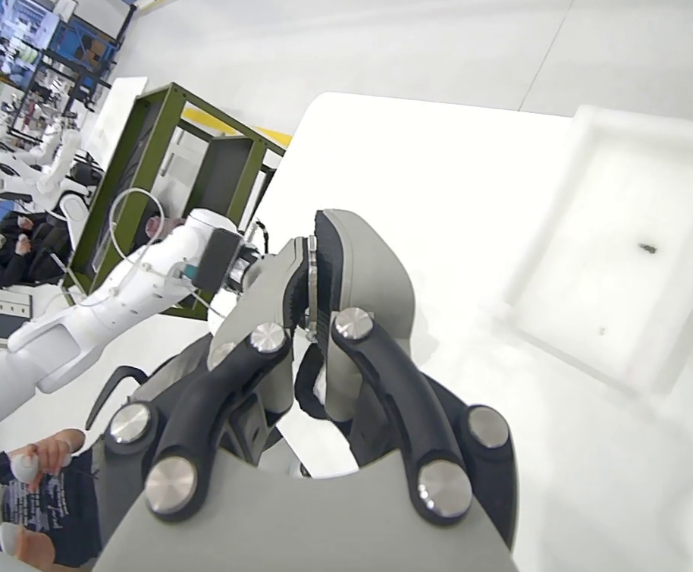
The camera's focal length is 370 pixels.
Between the point at [104, 228] and the point at [210, 438], the one more in the foreground is the point at [210, 438].
Measured from the camera, the farther of the point at [78, 204] and the point at [172, 18] is the point at [172, 18].
Relative to the camera, the point at [145, 263] sits at a depth of 490 mm.
Measured from the camera, the point at [641, 517] is 339 mm away.
